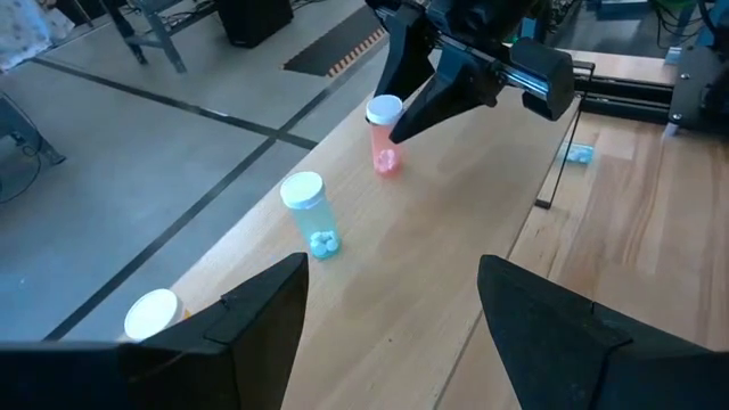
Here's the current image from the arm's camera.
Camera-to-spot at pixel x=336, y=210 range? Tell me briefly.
It's roughly 0.29 metres from the lens.
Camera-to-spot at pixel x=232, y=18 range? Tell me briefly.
It's roughly 3.04 metres from the lens.
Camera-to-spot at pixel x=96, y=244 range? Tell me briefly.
It's roughly 1.76 metres from the lens.
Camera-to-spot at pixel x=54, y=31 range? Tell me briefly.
It's roughly 3.31 metres from the lens.
